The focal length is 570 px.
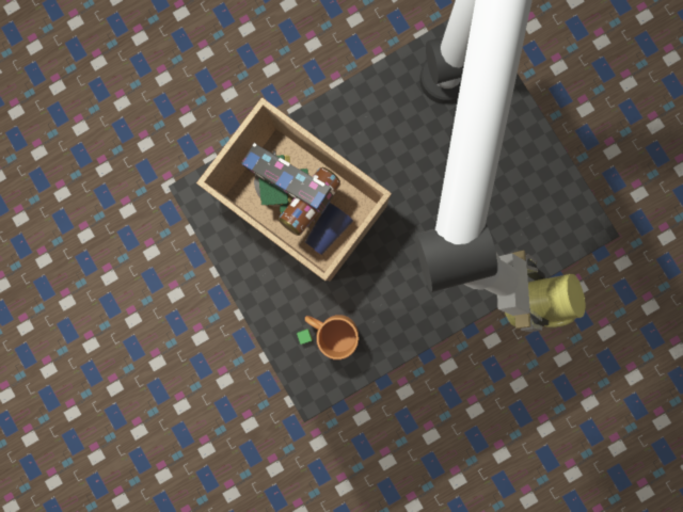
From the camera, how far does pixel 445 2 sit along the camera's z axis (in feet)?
6.995

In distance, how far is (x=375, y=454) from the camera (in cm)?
206.0

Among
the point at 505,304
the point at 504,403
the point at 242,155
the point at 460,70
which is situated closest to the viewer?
the point at 505,304

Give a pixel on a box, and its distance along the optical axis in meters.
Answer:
(288, 178), 1.052 meters

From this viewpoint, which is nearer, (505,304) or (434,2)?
(505,304)

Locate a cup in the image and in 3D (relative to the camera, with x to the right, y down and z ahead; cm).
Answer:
(328, 228), at (-2.7, -5.5, 114.4)

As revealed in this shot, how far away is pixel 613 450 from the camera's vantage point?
6.665 feet

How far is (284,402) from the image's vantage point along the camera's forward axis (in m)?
2.081

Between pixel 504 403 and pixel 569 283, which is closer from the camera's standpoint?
pixel 569 283

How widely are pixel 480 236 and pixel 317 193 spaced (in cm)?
38.5

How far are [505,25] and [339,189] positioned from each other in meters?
0.614

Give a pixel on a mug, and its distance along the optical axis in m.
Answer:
(335,336), 1.192 m

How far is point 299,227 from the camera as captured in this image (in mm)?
1053

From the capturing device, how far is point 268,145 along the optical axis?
121.8 cm

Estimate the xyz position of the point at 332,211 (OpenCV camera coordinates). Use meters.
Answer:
(-0.018, -0.090, 1.144)

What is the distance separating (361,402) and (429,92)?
125.7cm

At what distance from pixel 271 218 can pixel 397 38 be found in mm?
1235

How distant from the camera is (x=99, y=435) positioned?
2099mm

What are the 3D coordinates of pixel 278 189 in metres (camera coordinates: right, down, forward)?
(-0.124, -0.131, 1.106)

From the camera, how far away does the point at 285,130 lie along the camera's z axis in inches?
45.35
